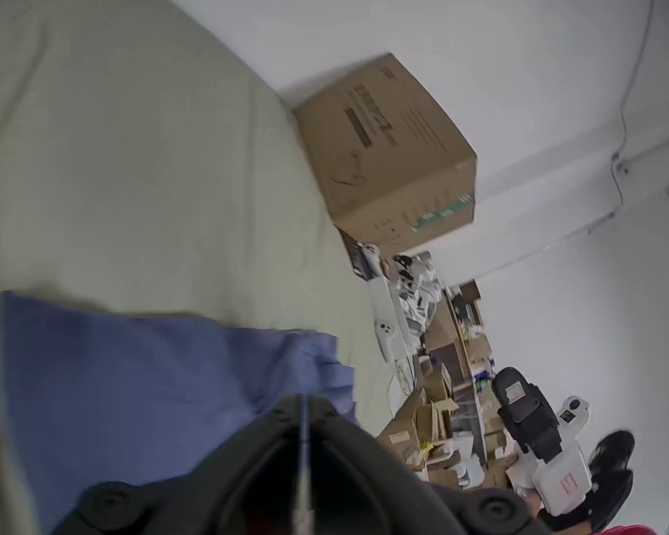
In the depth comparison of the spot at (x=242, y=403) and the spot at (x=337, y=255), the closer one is the spot at (x=242, y=403).
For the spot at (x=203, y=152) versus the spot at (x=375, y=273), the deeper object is the spot at (x=375, y=273).
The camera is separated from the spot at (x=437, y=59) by 95.6 cm.
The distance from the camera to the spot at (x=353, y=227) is 91.2 cm.
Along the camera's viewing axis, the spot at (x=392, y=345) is 81.4 cm out.
